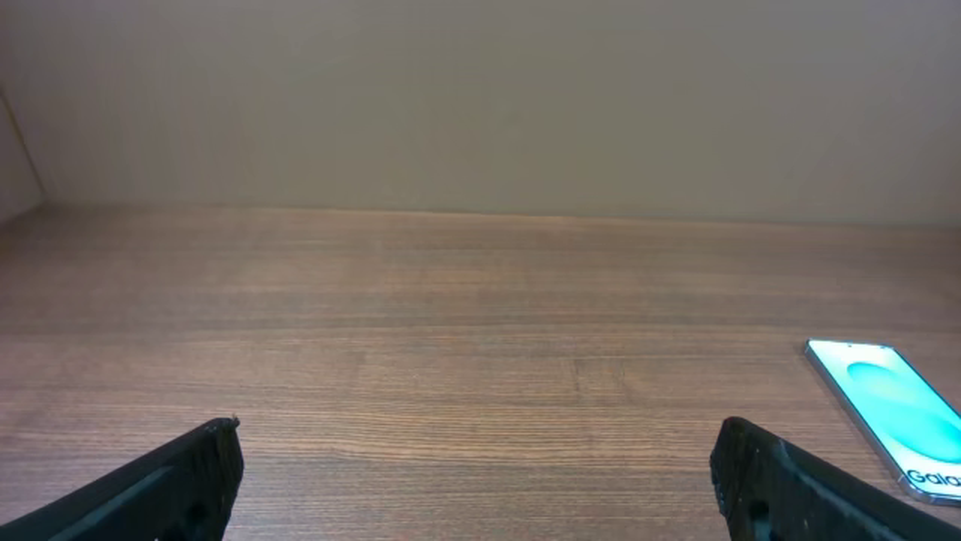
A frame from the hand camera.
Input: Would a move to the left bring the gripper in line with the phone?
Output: no
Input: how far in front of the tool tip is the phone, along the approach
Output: About 18.1 centimeters along the axis.
